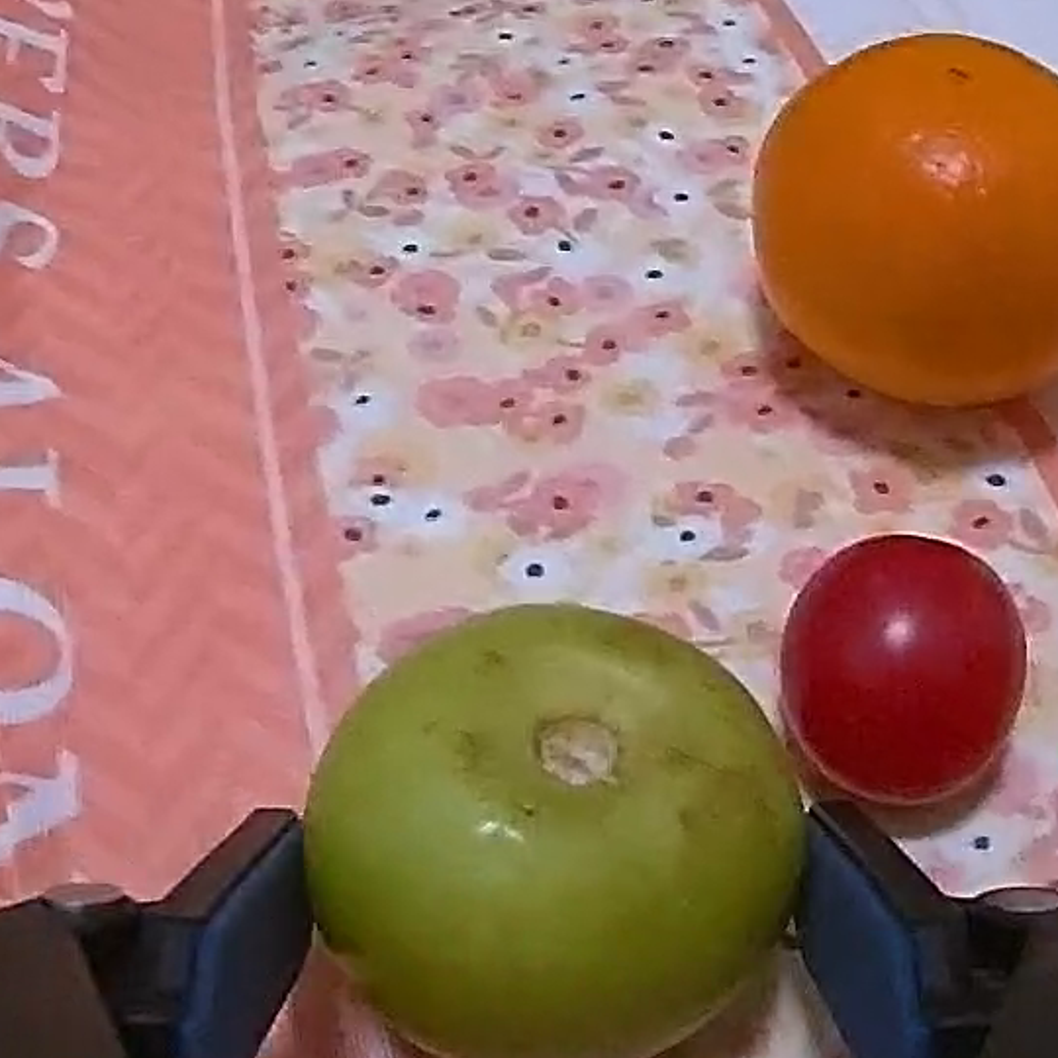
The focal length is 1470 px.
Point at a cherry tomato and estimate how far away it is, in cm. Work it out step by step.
Pixel: (898, 633)
Endpoints: (904, 535), (904, 804)
Apparent span = 804 - 535 = 269 px
Physical span ≈ 3.3 cm
Depth = focal length × physical span / apparent span = 1470 × 3.3 / 269 = 18.0 cm
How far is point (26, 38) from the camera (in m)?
0.290
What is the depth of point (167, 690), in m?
0.197
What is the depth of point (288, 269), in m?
0.246
